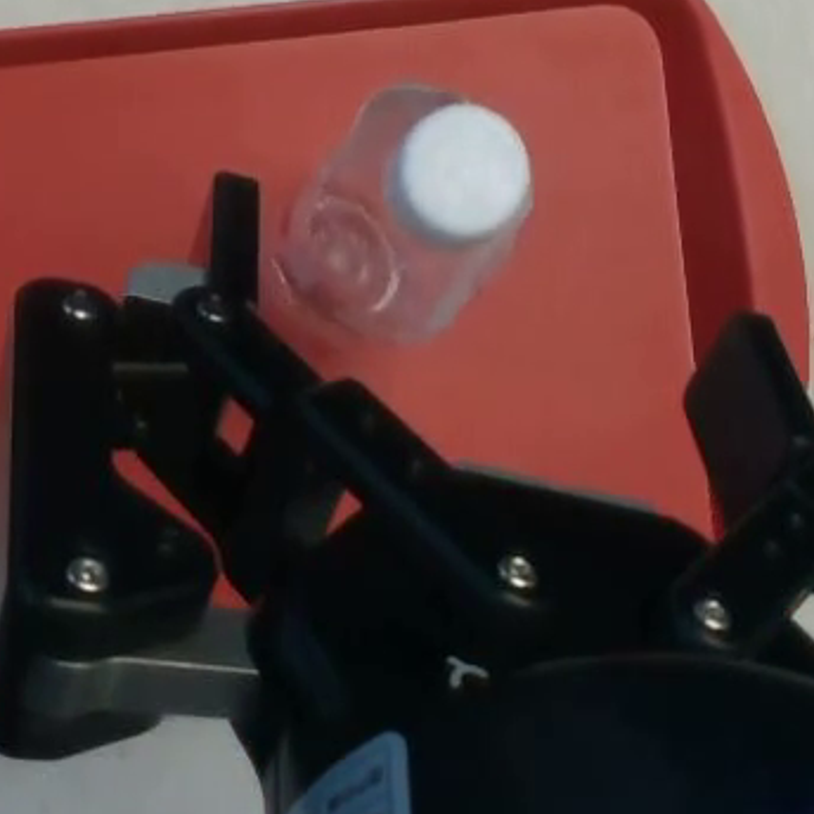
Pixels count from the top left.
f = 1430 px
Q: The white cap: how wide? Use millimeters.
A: 32 millimetres
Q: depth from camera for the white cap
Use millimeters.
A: 327 millimetres
